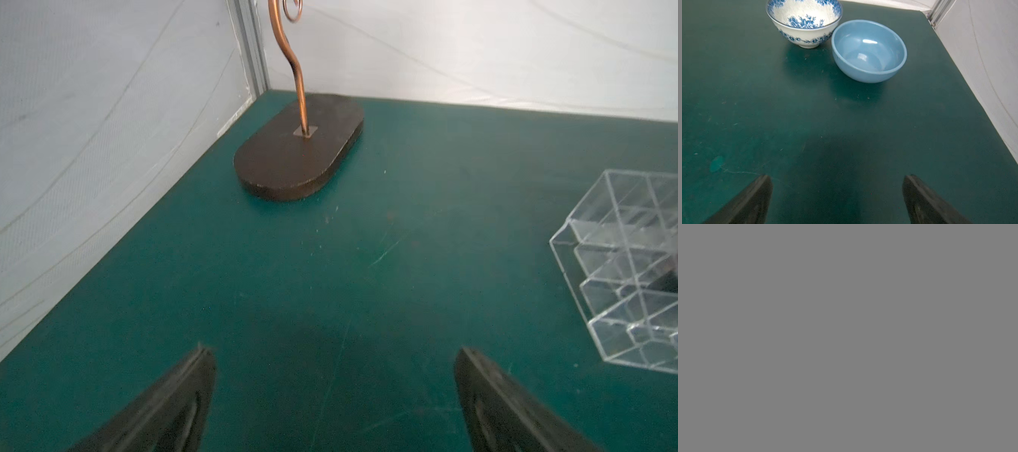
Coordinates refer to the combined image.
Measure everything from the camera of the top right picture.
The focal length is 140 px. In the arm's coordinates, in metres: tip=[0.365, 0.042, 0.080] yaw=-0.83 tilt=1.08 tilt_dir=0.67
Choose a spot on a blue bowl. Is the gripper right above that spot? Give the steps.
Blue bowl: pixel (868, 50)
Going straight down, the gripper lands at: (826, 192)
Error right in the picture ≈ 0.067 m
Error up in the picture ≈ 0.219 m
Picture right, in the arm's axes = (cos(yaw), sin(yaw)) = (cos(-0.83), sin(-0.83)) = (0.675, -0.738)
Picture up, in the arm's axes = (-sin(yaw), cos(yaw)) = (0.738, 0.675)
Move = error right × picture right + error up × picture up = 0.067 × (0.675, -0.738) + 0.219 × (0.738, 0.675) = (0.207, 0.098) m
Goal = tip + move = (0.365, 0.042) + (0.207, 0.098) = (0.572, 0.140) m
Length of the move = √(0.207² + 0.098²) = 0.229 m
Lined up (within 0.02 m)? 0.229 ≥ 0.02, so no
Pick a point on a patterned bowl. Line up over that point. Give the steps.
Patterned bowl: pixel (804, 16)
Going straight down, the gripper lands at: (826, 192)
Error right in the picture ≈ -0.059 m
Error up in the picture ≈ 0.269 m
Picture right, in the arm's axes = (cos(yaw), sin(yaw)) = (cos(-0.83), sin(-0.83)) = (0.675, -0.738)
Picture up, in the arm's axes = (-sin(yaw), cos(yaw)) = (0.738, 0.675)
Move = error right × picture right + error up × picture up = -0.059 × (0.675, -0.738) + 0.269 × (0.738, 0.675) = (0.159, 0.225) m
Goal = tip + move = (0.365, 0.042) + (0.159, 0.225) = (0.524, 0.267) m
Length of the move = √(0.159² + 0.225²) = 0.276 m
Lined up to begin with (within 0.02 m)? 0.276 ≥ 0.02, so no
